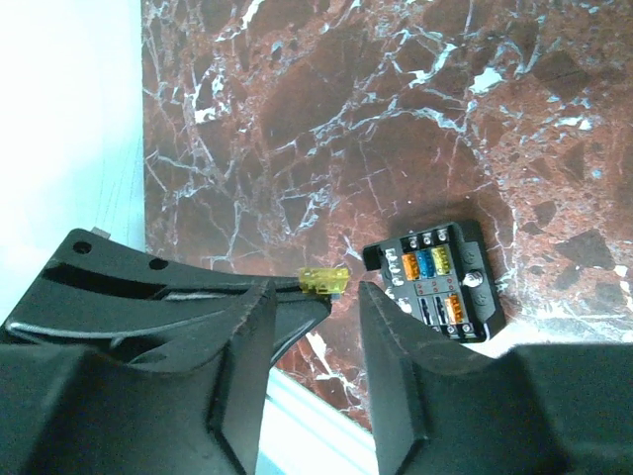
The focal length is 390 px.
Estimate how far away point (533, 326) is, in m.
0.261
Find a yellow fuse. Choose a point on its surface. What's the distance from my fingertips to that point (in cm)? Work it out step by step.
Where the fingertips would meet: pixel (304, 287), depth ≈ 14.9 cm
Yellow fuse: pixel (323, 280), depth ≈ 15.6 cm
Ahead = object depth - fingertip depth = 15.6 - 14.9 = 0.7 cm
Right of the fingertips ≈ 0.8 cm
Down from the fingertips ≈ -0.2 cm
Distance = √(ahead² + right² + down²) = √(0.7² + 0.8² + (-0.2)²) = 1.1 cm
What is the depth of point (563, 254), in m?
0.244
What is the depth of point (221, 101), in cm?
48.7
